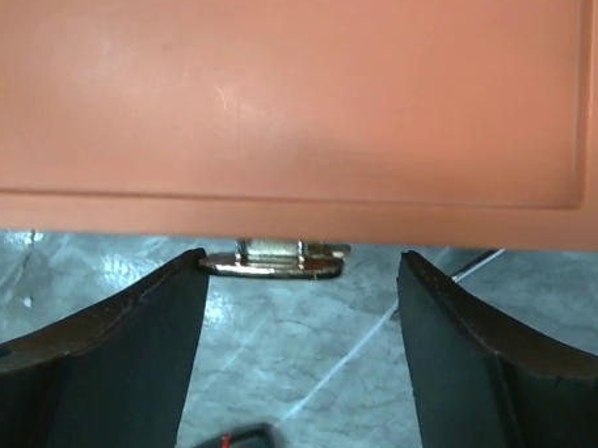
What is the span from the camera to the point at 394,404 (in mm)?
256

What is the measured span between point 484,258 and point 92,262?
0.648ft

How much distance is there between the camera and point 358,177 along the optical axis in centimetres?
10.4

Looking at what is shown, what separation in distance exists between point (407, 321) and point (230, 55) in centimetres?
7.6

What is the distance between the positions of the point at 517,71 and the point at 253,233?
0.062m

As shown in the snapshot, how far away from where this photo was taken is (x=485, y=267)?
0.244m

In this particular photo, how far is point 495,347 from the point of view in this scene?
0.259 ft

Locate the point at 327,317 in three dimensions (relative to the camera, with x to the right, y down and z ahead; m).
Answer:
(0.014, 0.046, 0.257)

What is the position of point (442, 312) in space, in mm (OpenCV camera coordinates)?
(27, 16, 96)

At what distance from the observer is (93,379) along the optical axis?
0.259ft

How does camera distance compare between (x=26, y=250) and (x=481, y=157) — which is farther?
(x=26, y=250)

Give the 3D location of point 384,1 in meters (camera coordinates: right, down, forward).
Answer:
(0.017, -0.045, 0.101)

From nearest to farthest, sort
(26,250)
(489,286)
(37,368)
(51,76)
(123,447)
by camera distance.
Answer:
1. (37,368)
2. (123,447)
3. (51,76)
4. (489,286)
5. (26,250)

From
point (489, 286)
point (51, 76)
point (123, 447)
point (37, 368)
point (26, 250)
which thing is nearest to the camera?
point (37, 368)

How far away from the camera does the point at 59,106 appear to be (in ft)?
0.369

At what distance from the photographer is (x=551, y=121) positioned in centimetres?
9.8

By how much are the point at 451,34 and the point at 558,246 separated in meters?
0.047

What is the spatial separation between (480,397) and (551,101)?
0.197ft

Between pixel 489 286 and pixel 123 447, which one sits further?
pixel 489 286

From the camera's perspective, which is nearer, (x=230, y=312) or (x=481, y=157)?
(x=481, y=157)

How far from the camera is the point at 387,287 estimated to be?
25.2 centimetres

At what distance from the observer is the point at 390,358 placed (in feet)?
0.834

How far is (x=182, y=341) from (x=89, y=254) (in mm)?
167
